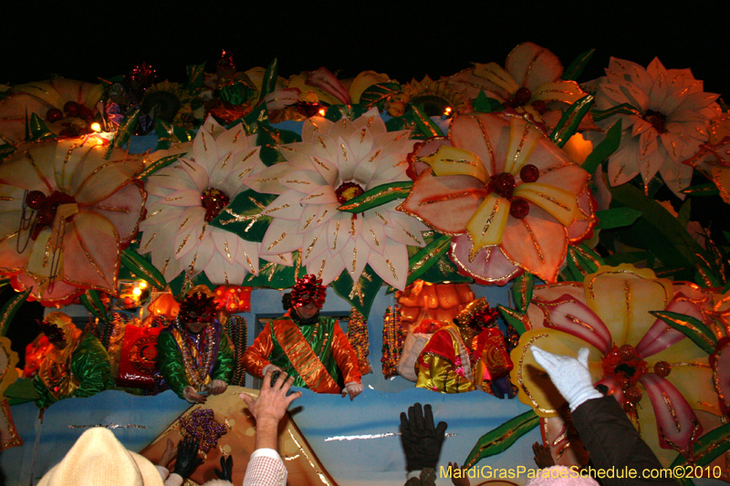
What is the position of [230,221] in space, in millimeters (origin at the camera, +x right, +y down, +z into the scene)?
(-627, -102, 2461)

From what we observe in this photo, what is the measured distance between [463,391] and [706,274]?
1.45 meters

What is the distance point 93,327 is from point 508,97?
2596 mm

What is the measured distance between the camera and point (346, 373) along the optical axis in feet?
8.20

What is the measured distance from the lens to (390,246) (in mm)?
2436

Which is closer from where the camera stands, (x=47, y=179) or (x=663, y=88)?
(x=47, y=179)

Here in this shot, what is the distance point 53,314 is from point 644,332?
2.94m

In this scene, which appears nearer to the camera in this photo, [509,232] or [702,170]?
[509,232]

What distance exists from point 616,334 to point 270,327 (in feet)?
5.25

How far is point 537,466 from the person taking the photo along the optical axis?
224 cm

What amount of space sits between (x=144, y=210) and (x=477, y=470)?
1.87 metres

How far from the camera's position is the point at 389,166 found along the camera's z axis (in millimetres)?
2436

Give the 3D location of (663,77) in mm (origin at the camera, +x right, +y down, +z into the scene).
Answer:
(1590, -879, 2812)

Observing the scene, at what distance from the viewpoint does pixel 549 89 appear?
2736mm

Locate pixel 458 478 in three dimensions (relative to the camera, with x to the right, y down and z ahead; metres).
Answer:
(0.38, 0.95, 2.14)

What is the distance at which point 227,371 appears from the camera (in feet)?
8.30

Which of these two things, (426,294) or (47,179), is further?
(426,294)

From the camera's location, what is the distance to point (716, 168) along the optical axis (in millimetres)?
2727

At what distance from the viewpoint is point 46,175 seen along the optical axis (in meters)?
2.34

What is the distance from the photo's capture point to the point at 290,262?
2.49 meters

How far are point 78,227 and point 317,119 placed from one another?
1.18 metres
